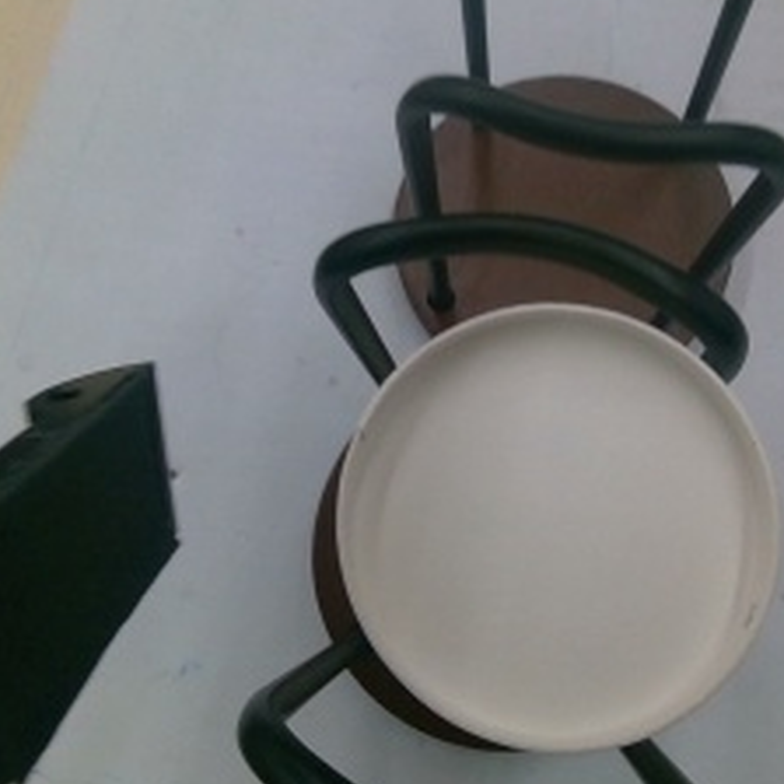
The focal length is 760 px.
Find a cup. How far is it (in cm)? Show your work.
Pixel: (554, 523)
Edges: (366, 419), (752, 639)
Size in the image = sqrt((752 - 366)**2 + (639 - 419)**2) = 444 px
Physical size ~ 5.5 cm
Distance from the camera = focal length * physical size / size in the image = 760 * 5.5 / 444 = 9.4 cm
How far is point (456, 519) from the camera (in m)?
0.098
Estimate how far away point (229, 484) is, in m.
0.236
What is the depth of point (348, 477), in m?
0.099
